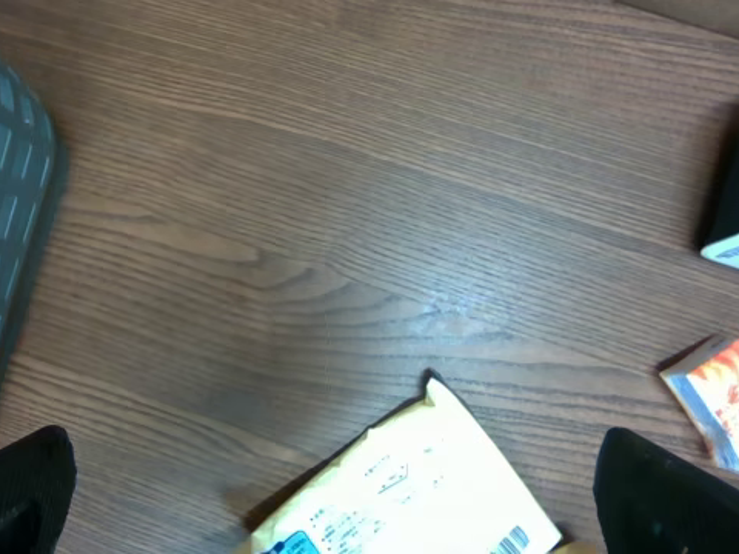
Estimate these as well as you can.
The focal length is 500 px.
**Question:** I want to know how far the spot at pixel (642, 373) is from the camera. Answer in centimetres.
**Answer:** Approximately 36.7 centimeters.

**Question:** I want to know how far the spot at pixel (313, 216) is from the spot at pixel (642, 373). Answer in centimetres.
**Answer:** Approximately 25.7 centimeters.

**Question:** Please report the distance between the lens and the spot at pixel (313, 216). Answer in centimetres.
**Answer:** Approximately 35.5 centimeters.

